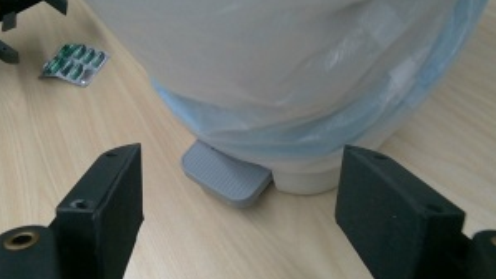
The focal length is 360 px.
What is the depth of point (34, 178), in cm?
34.7
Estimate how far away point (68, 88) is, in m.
0.415
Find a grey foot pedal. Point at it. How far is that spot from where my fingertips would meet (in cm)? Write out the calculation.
Where the fingertips would meet: pixel (233, 163), depth ≈ 11.2 cm
Grey foot pedal: pixel (231, 178), depth ≈ 26.1 cm
Forward = object depth - fingertip depth = 26.1 - 11.2 = 14.9 cm
Right of the fingertips ≈ 1.0 cm
Down from the fingertips ≈ 1.9 cm
Total distance = √(forward² + right² + down²) = √(14.9² + 1.0² + 1.9²) = 15.1 cm
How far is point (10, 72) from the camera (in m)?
0.462
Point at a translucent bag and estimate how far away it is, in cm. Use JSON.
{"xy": [294, 39], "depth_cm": 13.3}
